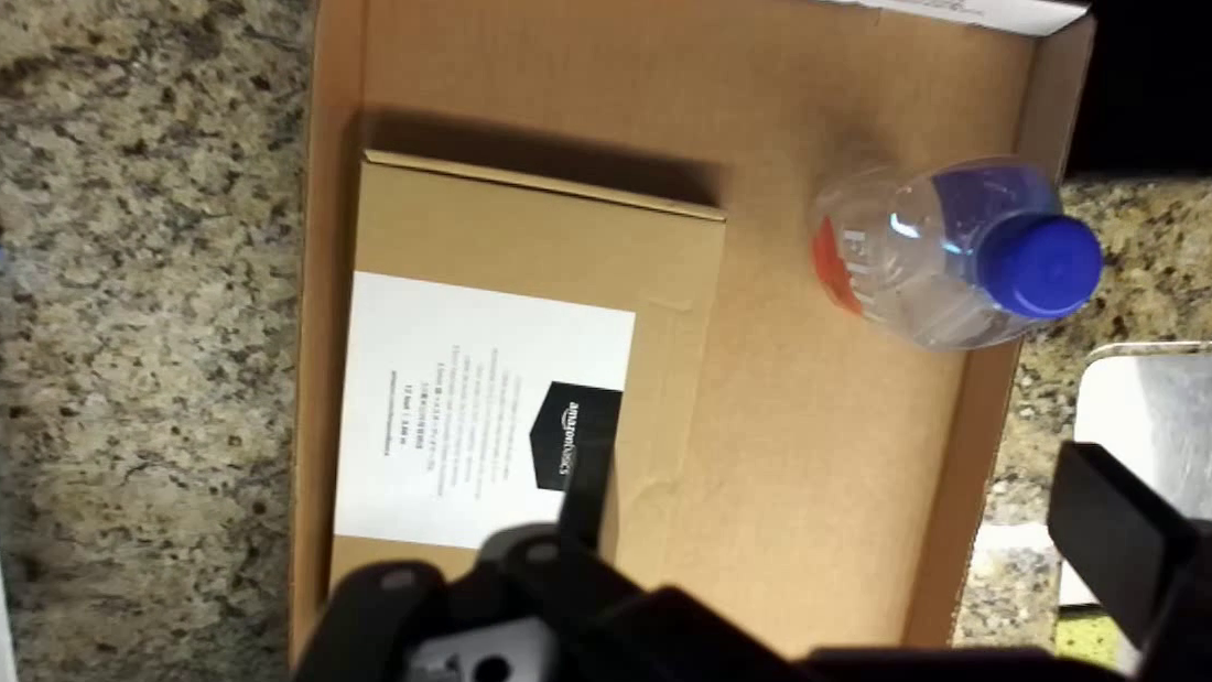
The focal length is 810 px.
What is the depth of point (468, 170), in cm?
35.5
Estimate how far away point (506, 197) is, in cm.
36.0
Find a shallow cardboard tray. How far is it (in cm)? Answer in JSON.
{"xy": [810, 518], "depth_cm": 43.7}
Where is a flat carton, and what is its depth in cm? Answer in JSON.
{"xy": [509, 385], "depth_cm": 38.0}
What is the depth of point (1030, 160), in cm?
38.5
